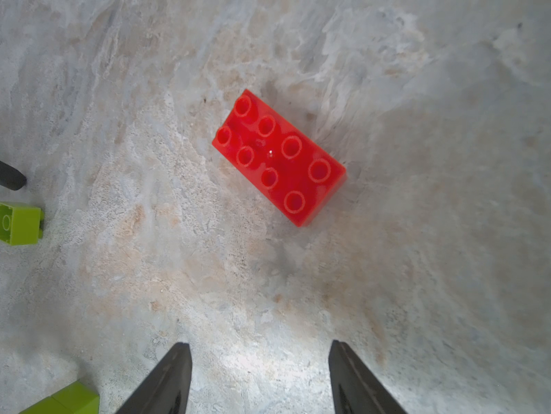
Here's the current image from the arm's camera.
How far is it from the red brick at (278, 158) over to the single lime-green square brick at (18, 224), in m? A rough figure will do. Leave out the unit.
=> 0.24
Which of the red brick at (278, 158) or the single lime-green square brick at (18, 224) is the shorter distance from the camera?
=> red brick
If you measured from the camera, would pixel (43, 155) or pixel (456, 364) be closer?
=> pixel (456, 364)
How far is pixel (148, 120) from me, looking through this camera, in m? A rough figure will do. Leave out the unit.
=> 0.16
